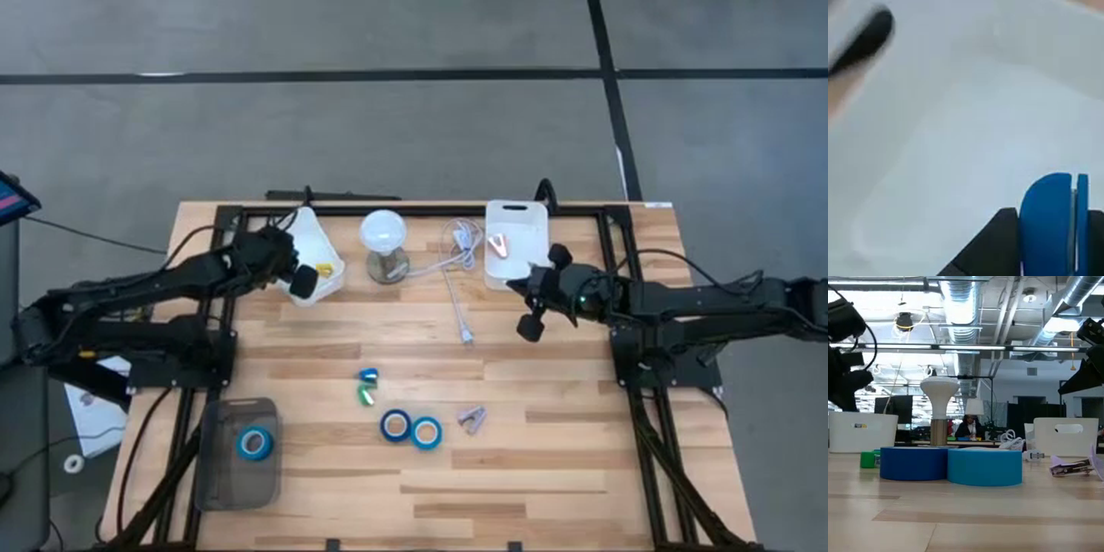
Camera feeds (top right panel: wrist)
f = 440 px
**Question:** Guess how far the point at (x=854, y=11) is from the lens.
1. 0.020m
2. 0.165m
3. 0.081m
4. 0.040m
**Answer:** 2

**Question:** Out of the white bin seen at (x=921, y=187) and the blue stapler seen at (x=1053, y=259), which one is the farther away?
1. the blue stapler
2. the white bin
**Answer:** 2

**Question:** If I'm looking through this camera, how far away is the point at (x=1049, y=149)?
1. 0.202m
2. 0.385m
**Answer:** 1

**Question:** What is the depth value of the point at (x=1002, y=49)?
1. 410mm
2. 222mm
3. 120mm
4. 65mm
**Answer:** 2

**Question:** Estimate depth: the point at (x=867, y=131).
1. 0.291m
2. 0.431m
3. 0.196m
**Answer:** 3

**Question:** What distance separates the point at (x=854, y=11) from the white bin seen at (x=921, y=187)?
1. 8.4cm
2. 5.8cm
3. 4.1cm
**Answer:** 1

